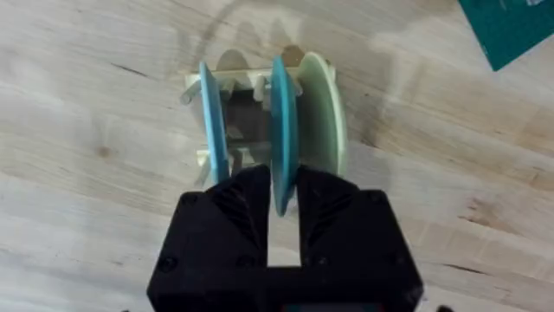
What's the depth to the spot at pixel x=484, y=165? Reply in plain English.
About 31.8 centimeters.
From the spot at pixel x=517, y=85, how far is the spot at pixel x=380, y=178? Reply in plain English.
Best guess: 14.9 centimeters.
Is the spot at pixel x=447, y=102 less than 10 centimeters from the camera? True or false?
False.
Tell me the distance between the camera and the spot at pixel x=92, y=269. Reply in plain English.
Depth: 34.9 centimeters.
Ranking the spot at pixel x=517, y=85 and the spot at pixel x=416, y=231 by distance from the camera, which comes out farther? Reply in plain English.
The spot at pixel x=416, y=231 is the more distant one.
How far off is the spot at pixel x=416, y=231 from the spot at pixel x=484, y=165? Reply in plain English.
About 9.6 centimeters apart.
